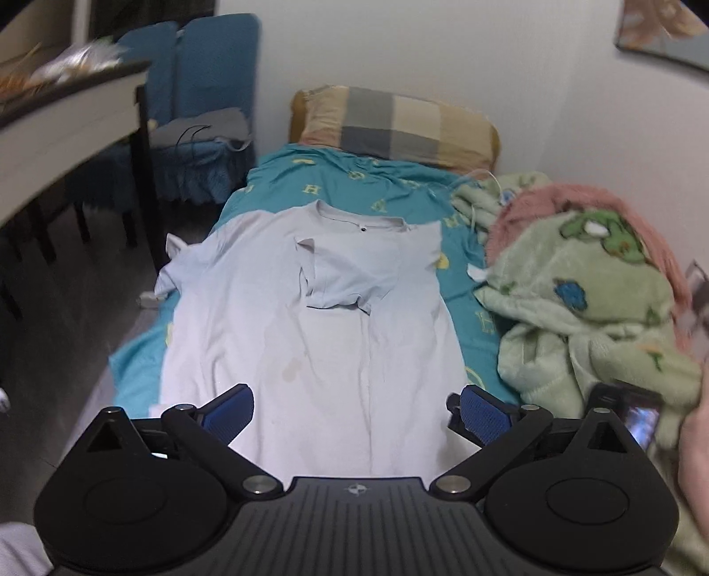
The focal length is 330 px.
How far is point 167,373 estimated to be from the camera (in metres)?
0.384

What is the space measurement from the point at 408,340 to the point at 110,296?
1.120 metres

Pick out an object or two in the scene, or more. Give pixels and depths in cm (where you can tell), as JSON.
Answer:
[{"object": "teal bed sheet", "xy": [275, 186], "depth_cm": 80.8}, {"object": "checked pillow", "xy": [395, 124], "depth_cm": 104.2}, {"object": "pale blue-grey T-shirt", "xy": [284, 337], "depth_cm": 45.7}, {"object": "table", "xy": [57, 133]}]

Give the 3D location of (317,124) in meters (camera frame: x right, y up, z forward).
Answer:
(-0.152, 0.661, 1.059)

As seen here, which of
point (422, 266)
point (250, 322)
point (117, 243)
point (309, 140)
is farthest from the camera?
point (117, 243)

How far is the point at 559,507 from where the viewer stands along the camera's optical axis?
46 mm

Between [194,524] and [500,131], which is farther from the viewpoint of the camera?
[500,131]

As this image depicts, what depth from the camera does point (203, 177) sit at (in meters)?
1.049

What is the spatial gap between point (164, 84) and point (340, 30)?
2.630 ft

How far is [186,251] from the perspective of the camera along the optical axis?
0.556 meters

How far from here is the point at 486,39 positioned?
37.76 inches

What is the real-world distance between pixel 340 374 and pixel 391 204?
54.0cm

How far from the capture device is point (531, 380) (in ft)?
1.438

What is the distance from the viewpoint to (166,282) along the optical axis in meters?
0.523

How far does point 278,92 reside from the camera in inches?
47.35

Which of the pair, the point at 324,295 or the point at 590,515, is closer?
the point at 590,515

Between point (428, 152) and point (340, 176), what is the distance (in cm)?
36.5

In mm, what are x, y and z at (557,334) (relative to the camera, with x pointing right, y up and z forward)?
(314, -42, 457)
